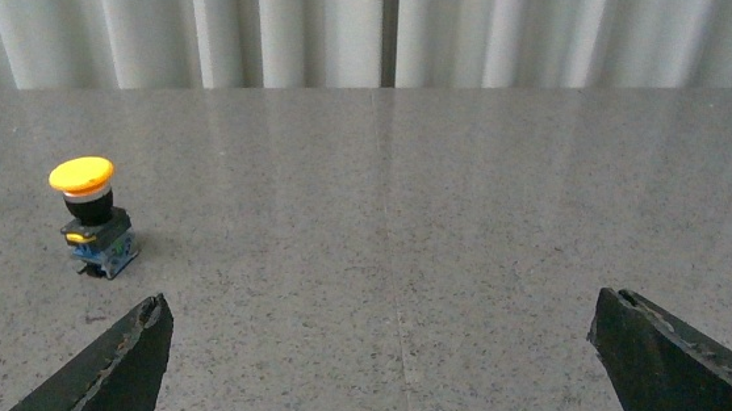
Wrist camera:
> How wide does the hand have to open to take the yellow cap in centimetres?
It measures about 3.8 centimetres.
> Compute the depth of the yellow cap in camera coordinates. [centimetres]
The depth is 32.3 centimetres.
